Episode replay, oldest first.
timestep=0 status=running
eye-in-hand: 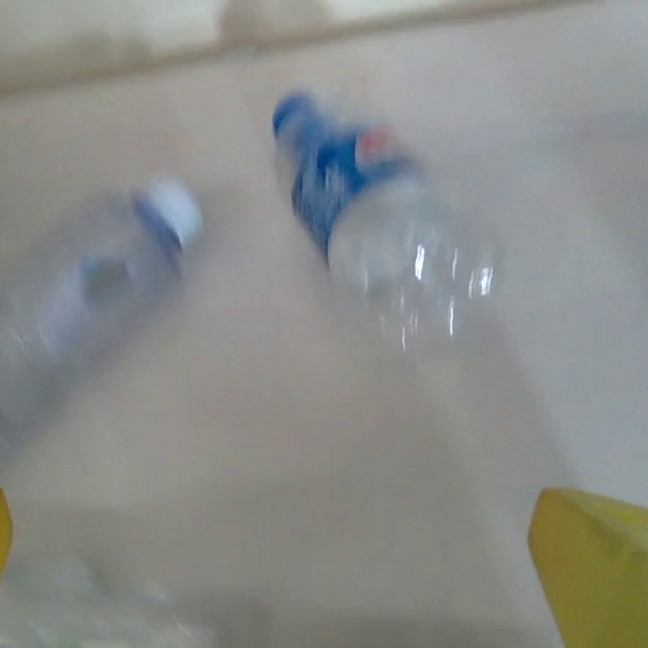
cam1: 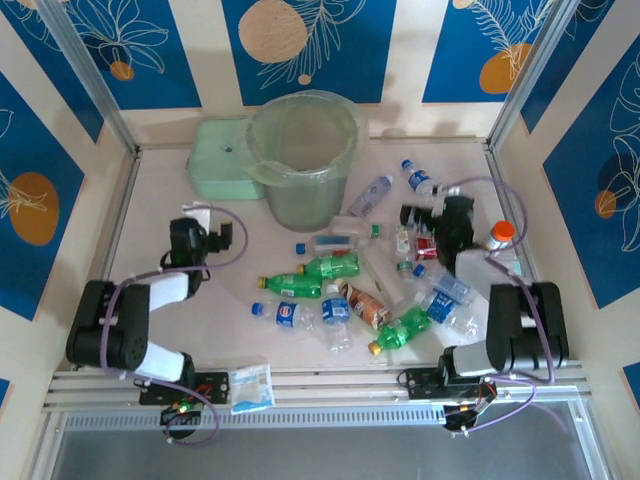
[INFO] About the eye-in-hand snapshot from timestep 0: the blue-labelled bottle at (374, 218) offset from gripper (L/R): right: 4.0 cm
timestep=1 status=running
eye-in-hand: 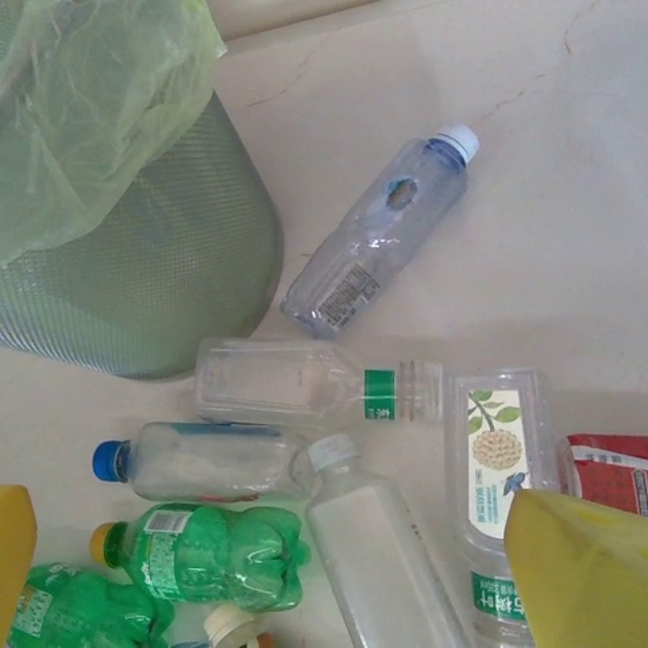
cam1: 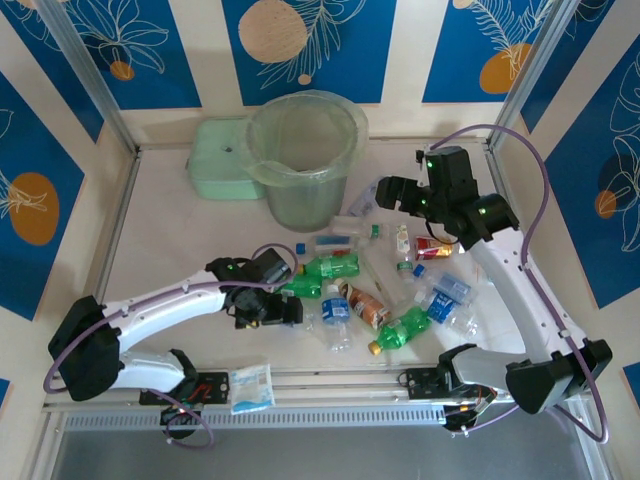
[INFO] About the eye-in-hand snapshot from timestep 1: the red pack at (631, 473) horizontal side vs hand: right
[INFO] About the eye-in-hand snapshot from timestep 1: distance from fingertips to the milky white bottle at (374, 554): 24.1 cm
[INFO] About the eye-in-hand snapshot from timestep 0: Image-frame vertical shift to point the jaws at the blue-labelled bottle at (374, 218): up
